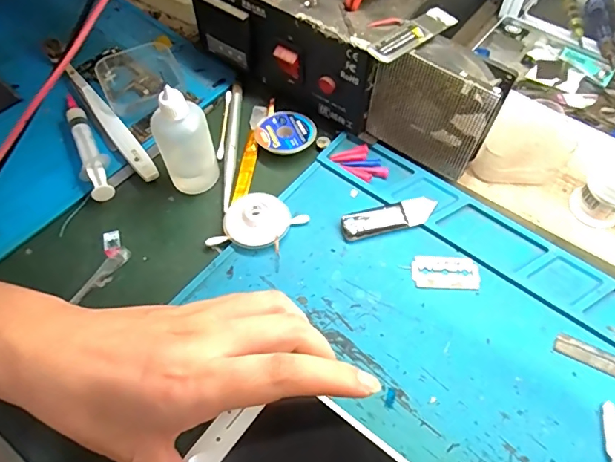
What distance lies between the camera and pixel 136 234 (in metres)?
0.321

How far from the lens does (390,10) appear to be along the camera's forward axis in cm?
30.6

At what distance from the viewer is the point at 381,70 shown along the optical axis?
0.302 metres

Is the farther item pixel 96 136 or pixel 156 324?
pixel 96 136

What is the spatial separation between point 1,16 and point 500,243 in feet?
1.577

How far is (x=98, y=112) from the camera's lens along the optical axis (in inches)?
14.19

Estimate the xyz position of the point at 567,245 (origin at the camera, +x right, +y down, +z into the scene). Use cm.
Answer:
(17.5, 1.0, 31.3)

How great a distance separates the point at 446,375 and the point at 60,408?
201mm

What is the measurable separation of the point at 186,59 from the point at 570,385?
37.5 centimetres

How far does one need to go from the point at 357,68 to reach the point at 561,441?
246mm

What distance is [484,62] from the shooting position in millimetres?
279

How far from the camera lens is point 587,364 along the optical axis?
0.882ft

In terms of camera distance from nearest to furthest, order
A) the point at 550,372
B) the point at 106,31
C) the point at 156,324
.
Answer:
1. the point at 156,324
2. the point at 550,372
3. the point at 106,31

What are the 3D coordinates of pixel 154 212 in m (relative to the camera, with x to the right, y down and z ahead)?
(-0.109, -0.013, 0.331)

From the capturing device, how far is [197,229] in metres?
0.321

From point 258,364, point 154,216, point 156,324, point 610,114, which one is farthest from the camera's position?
point 610,114

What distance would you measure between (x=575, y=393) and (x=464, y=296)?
0.078m

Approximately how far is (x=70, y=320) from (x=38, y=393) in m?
0.035

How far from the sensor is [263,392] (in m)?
0.202

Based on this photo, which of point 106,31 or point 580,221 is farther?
point 106,31

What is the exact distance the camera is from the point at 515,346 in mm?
274

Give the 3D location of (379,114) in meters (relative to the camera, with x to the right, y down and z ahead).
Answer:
(0.052, -0.084, 0.333)

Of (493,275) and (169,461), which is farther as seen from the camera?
(493,275)
